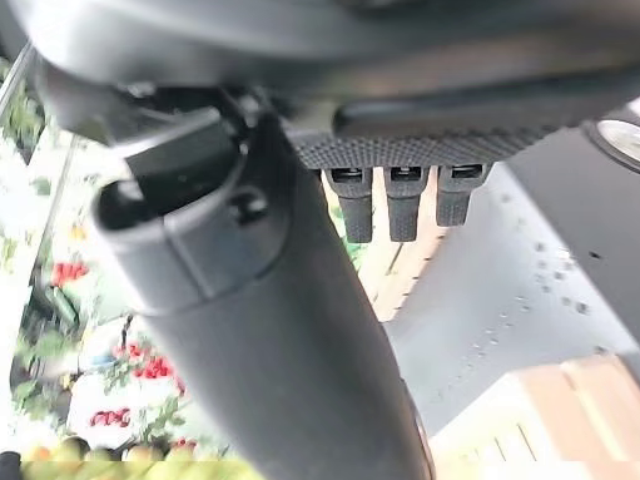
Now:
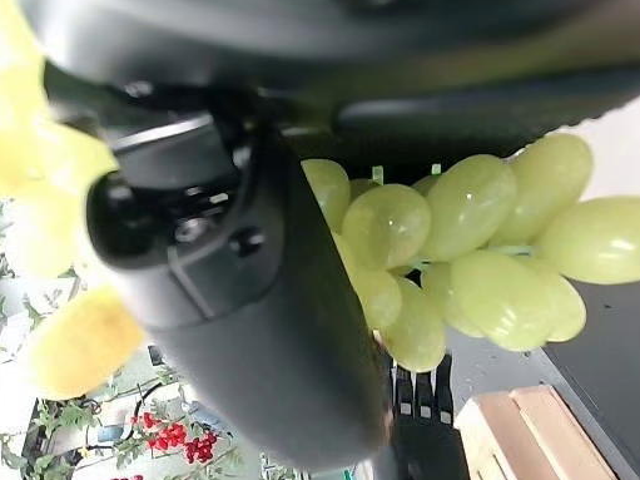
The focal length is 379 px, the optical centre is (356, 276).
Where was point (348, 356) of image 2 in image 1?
on the gripper
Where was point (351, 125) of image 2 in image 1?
on the gripper
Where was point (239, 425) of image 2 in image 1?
on the gripper
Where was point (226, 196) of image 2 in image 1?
moved
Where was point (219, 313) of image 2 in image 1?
on the gripper
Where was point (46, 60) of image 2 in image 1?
on the gripper
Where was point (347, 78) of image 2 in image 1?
on the gripper
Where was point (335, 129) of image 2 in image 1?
on the gripper
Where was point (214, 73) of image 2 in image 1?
on the gripper
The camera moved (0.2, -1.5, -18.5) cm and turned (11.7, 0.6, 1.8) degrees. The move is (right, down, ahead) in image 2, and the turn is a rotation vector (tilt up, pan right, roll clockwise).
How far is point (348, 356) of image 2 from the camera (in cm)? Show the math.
Match in image 1: it moves with the camera, so can't triangulate
Depth by eye ≈ 7.3 cm
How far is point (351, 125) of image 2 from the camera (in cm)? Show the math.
Match in image 1: it moves with the camera, so can't triangulate
Depth by eye ≈ 6.3 cm
